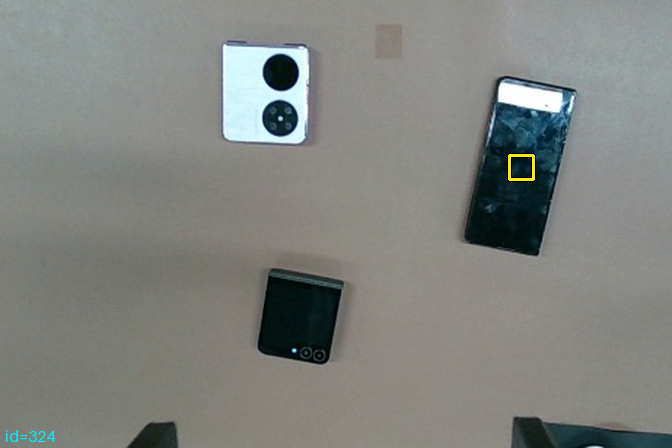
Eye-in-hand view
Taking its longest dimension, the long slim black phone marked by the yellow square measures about 6.2 in.
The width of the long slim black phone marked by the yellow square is 3.0 in.
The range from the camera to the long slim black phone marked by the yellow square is 20.6 in.
